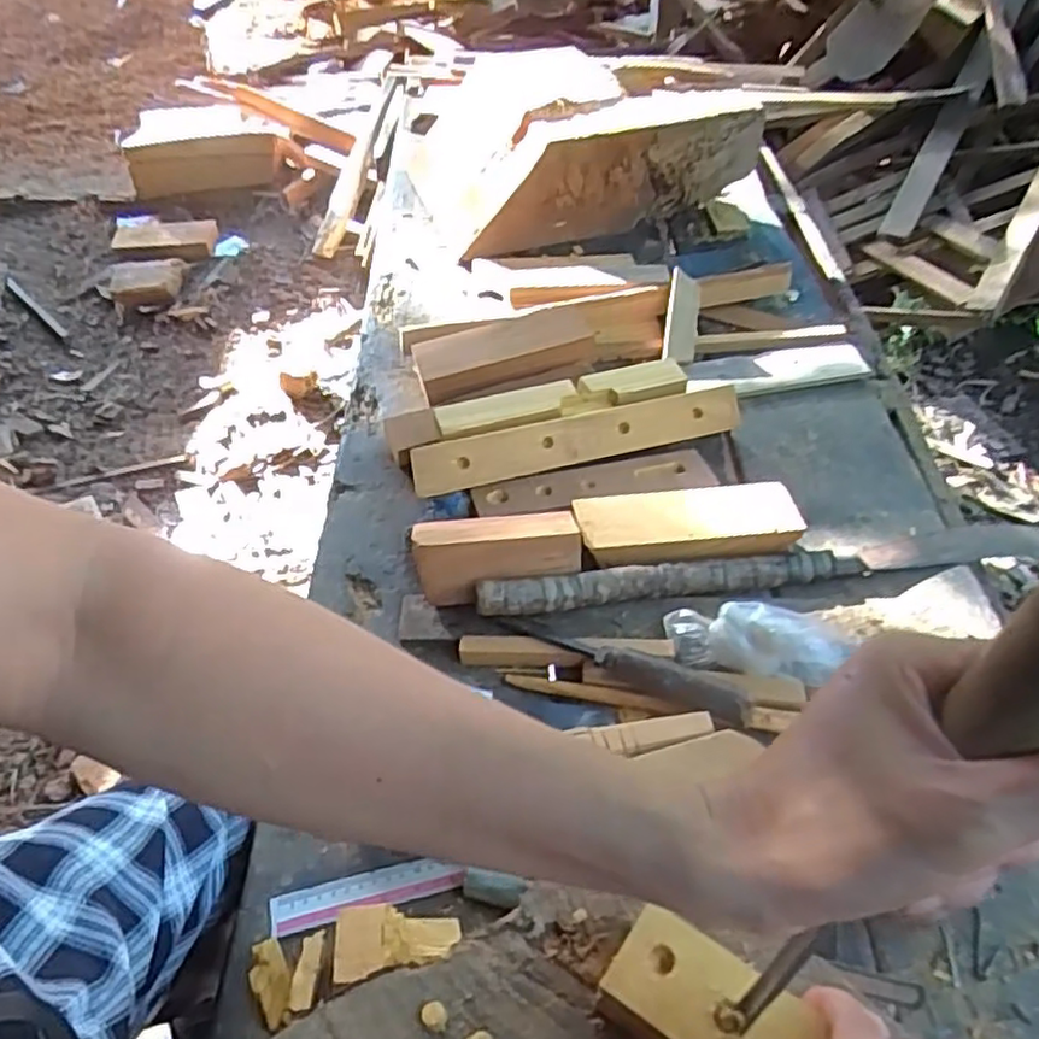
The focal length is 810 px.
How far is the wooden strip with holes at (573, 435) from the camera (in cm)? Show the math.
Edges: (412, 474), (739, 407)
True size ≈ 35.5 cm
Apparent size = √((739 − 412)² + (474 − 407)²) = 334 px
Distance = focal length × true size / apparent size = 810 × 35.5 / 334 = 86.1 cm
